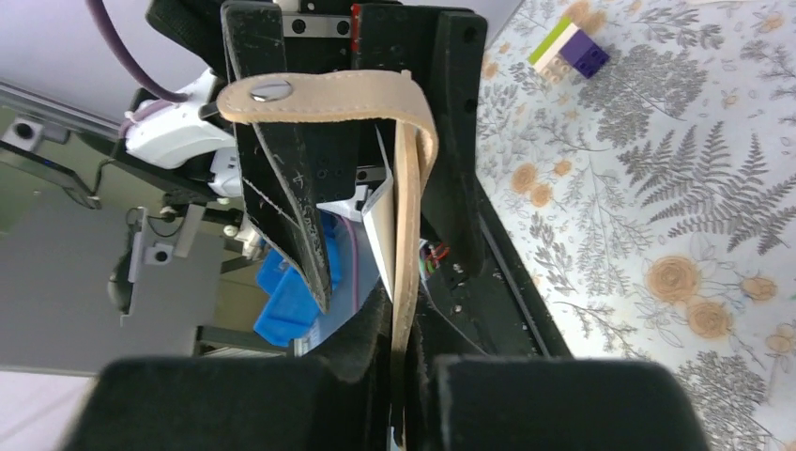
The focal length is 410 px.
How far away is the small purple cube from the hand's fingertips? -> Approximately 421 mm.
